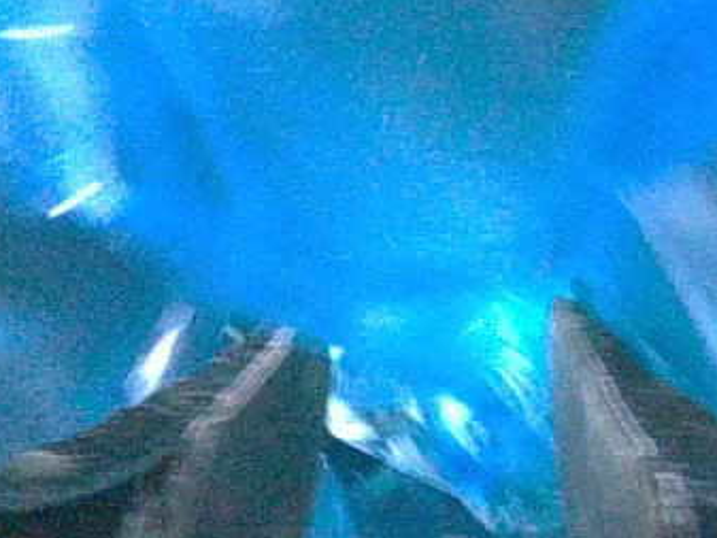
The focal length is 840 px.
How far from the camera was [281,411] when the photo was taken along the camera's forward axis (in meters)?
0.113

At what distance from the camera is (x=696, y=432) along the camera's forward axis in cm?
8.4

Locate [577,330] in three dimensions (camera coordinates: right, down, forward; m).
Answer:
(0.033, 0.009, 0.124)

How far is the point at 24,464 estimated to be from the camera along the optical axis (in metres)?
0.083

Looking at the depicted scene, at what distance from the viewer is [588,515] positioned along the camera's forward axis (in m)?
0.097

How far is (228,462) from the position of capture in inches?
3.60

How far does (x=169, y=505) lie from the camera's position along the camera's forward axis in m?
0.076

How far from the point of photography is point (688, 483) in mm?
68

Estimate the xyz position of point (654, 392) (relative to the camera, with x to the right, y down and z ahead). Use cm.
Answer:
(3.5, 1.5, 9.7)

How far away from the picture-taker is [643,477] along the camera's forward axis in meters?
0.071

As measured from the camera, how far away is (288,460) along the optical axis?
0.382ft
